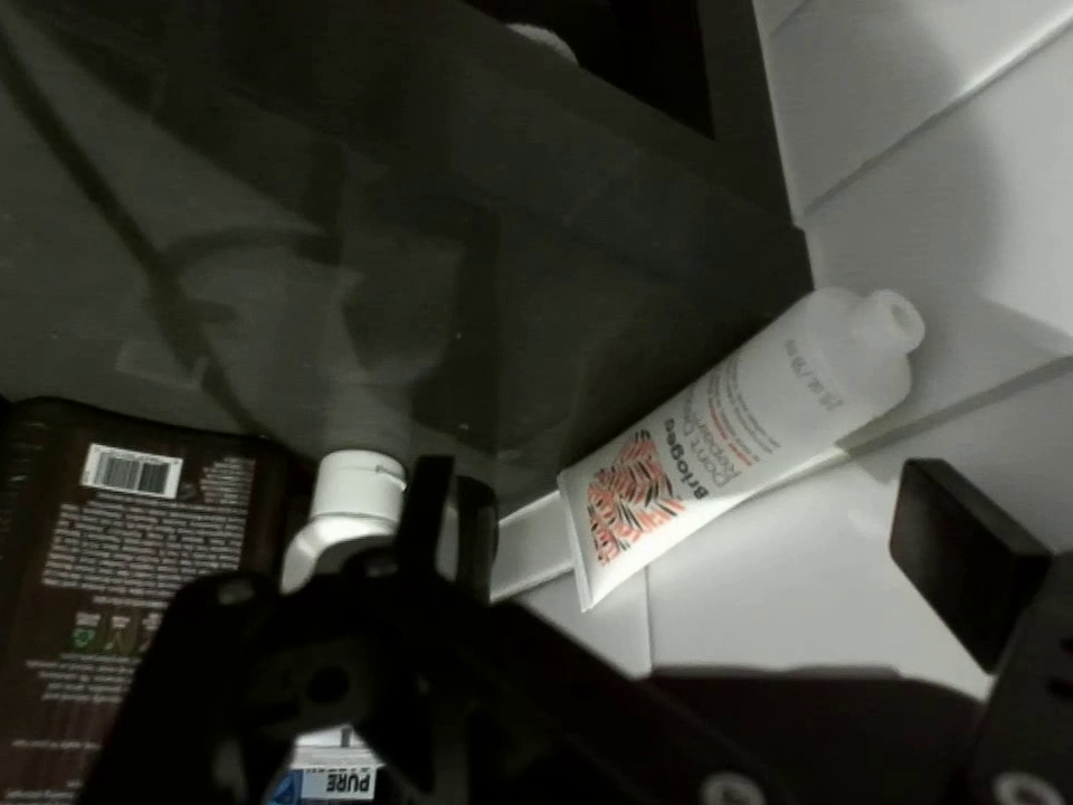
A grasp on the white tube located at <733, 441> requires a jaw opening of about 3.1 cm.
